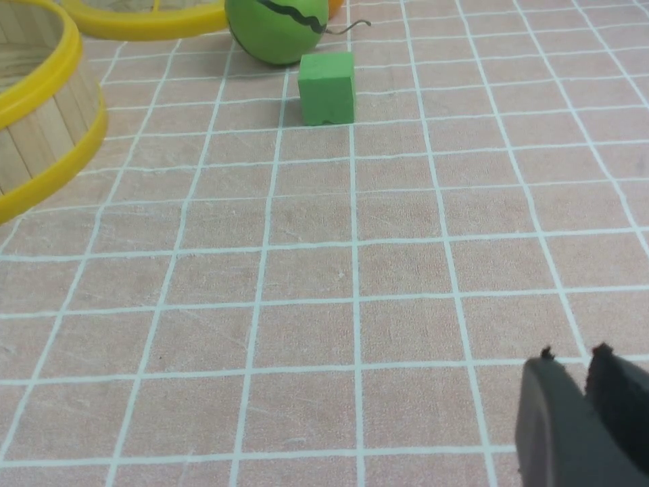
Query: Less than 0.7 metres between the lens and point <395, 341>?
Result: Yes.
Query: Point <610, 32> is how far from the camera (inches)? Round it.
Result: Around 19 inches.
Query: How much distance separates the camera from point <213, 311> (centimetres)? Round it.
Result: Around 30 centimetres.
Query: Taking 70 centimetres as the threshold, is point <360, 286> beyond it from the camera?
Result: No.
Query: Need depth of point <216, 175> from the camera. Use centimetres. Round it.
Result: Around 38 centimetres.
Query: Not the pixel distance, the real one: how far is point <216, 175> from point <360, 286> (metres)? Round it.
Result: Around 0.13 metres.
